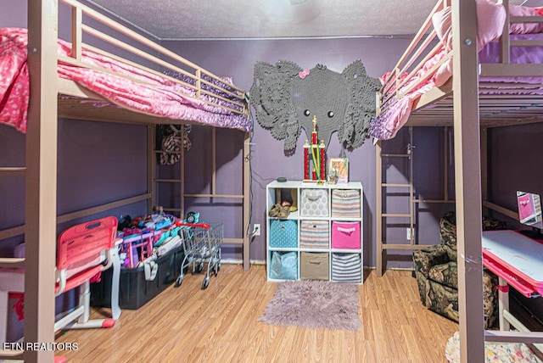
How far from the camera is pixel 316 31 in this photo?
3.43 metres

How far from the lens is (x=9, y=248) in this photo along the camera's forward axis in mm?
2057

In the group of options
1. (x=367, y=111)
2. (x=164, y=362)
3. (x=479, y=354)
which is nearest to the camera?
(x=479, y=354)

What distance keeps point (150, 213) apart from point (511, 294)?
3.60 m

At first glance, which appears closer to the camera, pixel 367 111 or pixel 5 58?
pixel 5 58

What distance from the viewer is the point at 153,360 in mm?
1990

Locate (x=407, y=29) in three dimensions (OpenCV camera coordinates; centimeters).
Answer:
(139, -155, 331)

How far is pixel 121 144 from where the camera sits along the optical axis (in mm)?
3221

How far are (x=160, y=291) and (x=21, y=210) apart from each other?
132 cm

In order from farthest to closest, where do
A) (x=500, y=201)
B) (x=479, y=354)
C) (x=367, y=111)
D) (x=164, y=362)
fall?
1. (x=367, y=111)
2. (x=500, y=201)
3. (x=164, y=362)
4. (x=479, y=354)

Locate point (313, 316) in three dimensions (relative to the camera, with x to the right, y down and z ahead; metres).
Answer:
(0.32, 1.05, 2.51)

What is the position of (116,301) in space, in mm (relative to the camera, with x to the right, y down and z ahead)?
(-1186, 920, 2486)

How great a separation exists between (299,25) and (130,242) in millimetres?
2609

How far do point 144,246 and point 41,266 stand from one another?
6.12 feet

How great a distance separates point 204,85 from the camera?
3309mm

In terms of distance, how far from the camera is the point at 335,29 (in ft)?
11.0

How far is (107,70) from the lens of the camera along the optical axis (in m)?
1.61

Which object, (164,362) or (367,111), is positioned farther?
(367,111)

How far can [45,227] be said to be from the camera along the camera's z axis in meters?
1.09

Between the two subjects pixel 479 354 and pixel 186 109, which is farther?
pixel 186 109

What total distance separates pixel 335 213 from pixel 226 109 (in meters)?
1.45

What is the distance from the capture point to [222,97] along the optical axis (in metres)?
3.04

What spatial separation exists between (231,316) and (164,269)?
34.1 inches
